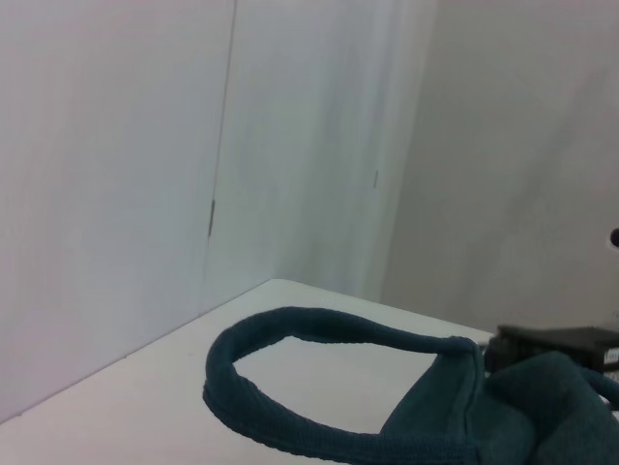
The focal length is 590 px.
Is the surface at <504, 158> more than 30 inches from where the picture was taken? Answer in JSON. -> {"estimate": true}
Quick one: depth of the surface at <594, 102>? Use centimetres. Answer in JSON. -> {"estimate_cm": 157.9}
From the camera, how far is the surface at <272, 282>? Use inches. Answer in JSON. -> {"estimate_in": 35.2}
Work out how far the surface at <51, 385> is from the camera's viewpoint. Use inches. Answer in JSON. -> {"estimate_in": 19.6}
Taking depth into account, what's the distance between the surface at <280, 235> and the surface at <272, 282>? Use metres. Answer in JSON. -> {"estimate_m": 0.073}
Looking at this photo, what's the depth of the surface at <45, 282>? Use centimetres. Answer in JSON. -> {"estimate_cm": 46.6}
